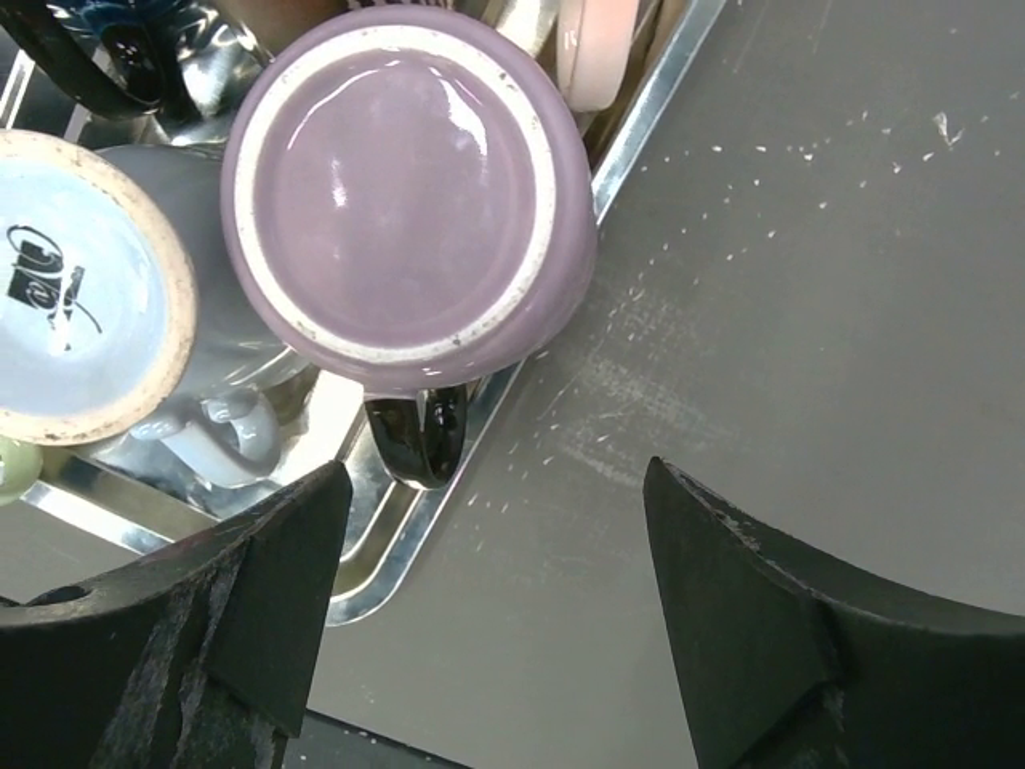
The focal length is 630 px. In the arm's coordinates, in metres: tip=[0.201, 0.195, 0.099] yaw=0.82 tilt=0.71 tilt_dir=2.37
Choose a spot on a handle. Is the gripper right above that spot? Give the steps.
Handle: at (422, 447)
Spot straight below the gripper: (494, 405)
Error right in the image ≈ -0.020 m
Error up in the image ≈ 0.002 m
Image right, in the arm's axes = (cos(yaw), sin(yaw)) = (cos(0.82), sin(0.82)) = (0.682, 0.731)
Image up, in the arm's axes = (-sin(yaw), cos(yaw)) = (-0.731, 0.682)
Move = error right × image right + error up × image up = -0.020 × (0.682, 0.731) + 0.002 × (-0.731, 0.682) = (-0.015, -0.013) m
Goal = tip + move = (0.201, 0.195) + (-0.015, -0.013) = (0.186, 0.182) m
Distance to move = √((-0.015)² + (-0.013)²) = 0.01985 m
Lined up (within 0.02 m)? 0.01985 < 0.02, so yes
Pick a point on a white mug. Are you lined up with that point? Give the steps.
White mug: at (133, 332)
Spot straight below the gripper: (494, 405)
Error right in the image ≈ -0.080 m
Error up in the image ≈ 0.033 m
Image right, in the arm's axes = (cos(yaw), sin(yaw)) = (cos(0.82), sin(0.82)) = (0.682, 0.731)
Image up, in the arm's axes = (-sin(yaw), cos(yaw)) = (-0.731, 0.682)
Move = error right × image right + error up × image up = -0.080 × (0.682, 0.731) + 0.033 × (-0.731, 0.682) = (-0.079, -0.036) m
Goal = tip + move = (0.201, 0.195) + (-0.079, -0.036) = (0.122, 0.159) m
Distance to move = √((-0.079)² + (-0.036)²) = 0.087 m
Lined up (within 0.02 m)? 0.087 ≥ 0.02, so no
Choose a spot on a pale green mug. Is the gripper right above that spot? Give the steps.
Pale green mug: at (20, 457)
Spot straight below the gripper: (494, 405)
Error right in the image ≈ -0.165 m
Error up in the image ≈ -0.016 m
Image right, in the arm's axes = (cos(yaw), sin(yaw)) = (cos(0.82), sin(0.82)) = (0.682, 0.731)
Image up, in the arm's axes = (-sin(yaw), cos(yaw)) = (-0.731, 0.682)
Move = error right × image right + error up × image up = -0.165 × (0.682, 0.731) + (-0.016) × (-0.731, 0.682) = (-0.101, -0.132) m
Goal = tip + move = (0.201, 0.195) + (-0.101, -0.132) = (0.100, 0.063) m
Distance to move = √((-0.101)² + (-0.132)²) = 0.166 m
Lined up (within 0.02 m)? 0.166 ≥ 0.02, so no
